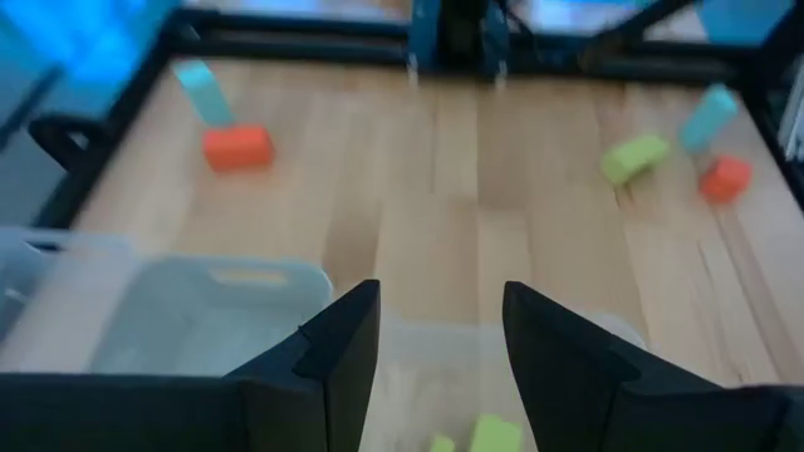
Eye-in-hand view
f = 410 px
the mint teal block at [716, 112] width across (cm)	3
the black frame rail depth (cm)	47
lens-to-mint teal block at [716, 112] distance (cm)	41
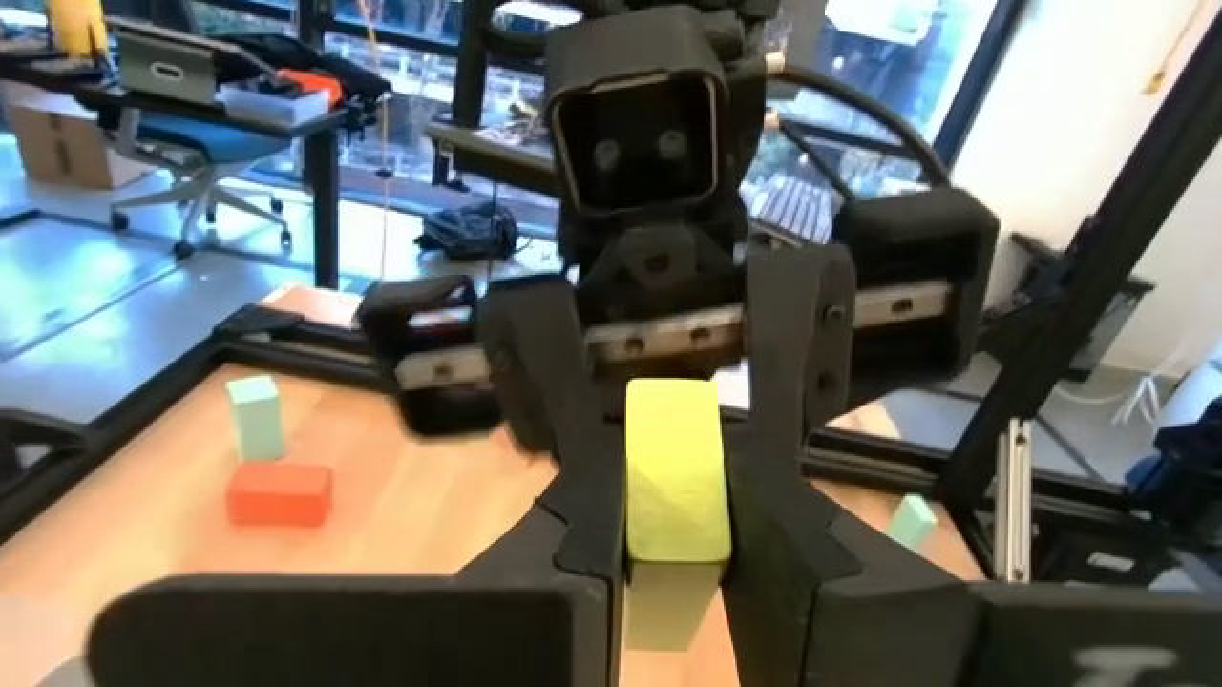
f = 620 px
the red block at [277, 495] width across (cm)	4
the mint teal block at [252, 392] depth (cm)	46
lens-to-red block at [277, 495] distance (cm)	42
